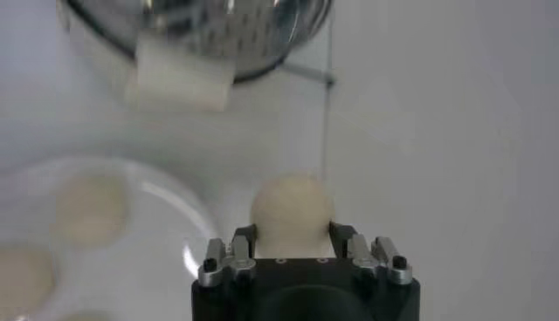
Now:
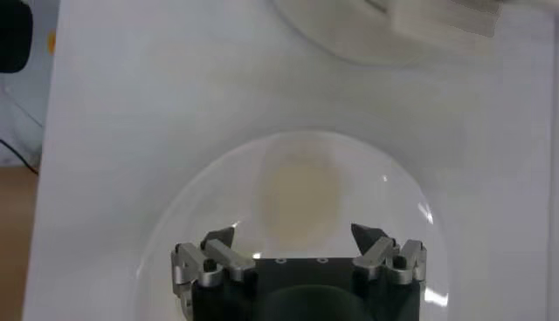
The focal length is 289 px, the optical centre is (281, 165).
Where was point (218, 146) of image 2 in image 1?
[21, 165]
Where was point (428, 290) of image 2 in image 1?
hidden
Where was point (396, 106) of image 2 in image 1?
[191, 142]
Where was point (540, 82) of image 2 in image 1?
[311, 132]
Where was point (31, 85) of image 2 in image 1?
out of view
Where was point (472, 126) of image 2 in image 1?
[256, 159]
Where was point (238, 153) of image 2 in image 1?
[31, 170]
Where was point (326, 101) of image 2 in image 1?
[128, 135]
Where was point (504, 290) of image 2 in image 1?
hidden
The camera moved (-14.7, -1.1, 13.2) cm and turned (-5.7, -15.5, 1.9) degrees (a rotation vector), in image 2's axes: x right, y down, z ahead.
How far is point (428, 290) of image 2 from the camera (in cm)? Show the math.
In image 1: hidden, so can't triangulate
Depth by eye ≈ 30.4 cm
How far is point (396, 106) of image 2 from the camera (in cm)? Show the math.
In image 1: (191, 142)
Lens distortion: small
Without the rotation = (191, 142) rotated by (5.7, 15.5, -1.9) degrees = (270, 116)
Disparity in x = 270 − 396 = -126 px
Pixels from centre = 270 − 281 = -11 px
Depth = (focal length × move right − pixels from centre × move ahead) / disparity = (289 × (-14.7) − (-11) × 13.2) / (-126) = (-4248.3 − (-145.2)) / (-126) = -4103.1 / (-126) = 32.6 cm
